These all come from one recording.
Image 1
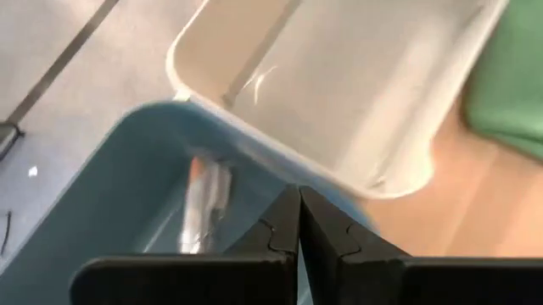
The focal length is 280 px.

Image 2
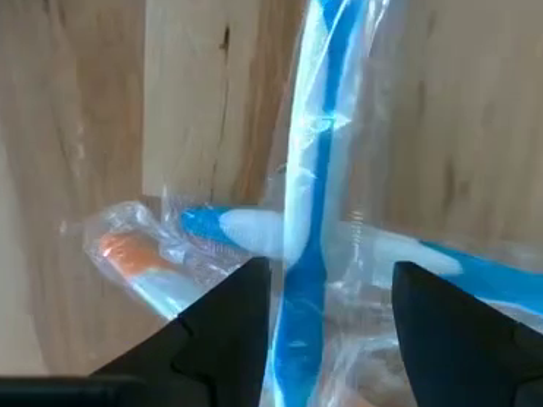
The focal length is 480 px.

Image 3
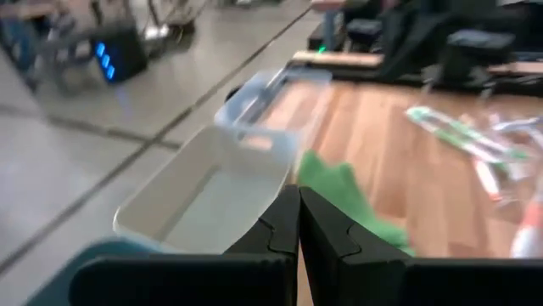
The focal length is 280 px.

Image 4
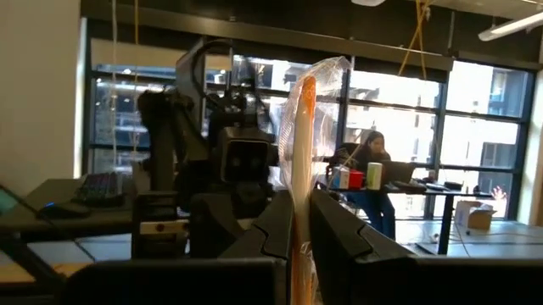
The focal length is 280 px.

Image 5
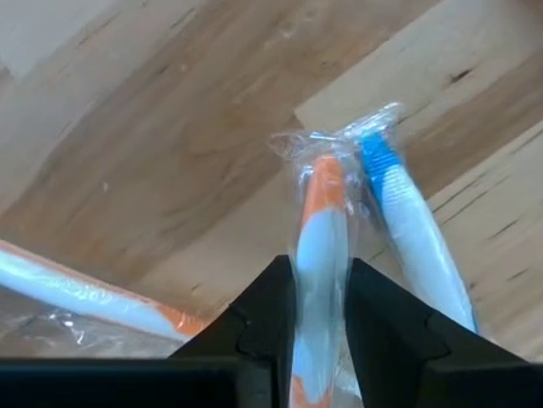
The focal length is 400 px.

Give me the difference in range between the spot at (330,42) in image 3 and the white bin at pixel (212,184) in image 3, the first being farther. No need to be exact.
It's 1.26 m deeper.

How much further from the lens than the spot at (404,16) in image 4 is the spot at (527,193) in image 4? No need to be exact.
About 0.55 m further away.

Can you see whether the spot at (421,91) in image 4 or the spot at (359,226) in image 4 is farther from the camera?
The farther one is the spot at (421,91) in image 4.

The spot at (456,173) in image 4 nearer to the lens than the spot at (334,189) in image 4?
no

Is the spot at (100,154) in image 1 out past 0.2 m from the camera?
no

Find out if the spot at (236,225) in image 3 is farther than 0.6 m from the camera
no

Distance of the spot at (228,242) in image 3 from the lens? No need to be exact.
That's 0.33 m.

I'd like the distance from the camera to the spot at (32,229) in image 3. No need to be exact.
It's roughly 1.51 m from the lens.

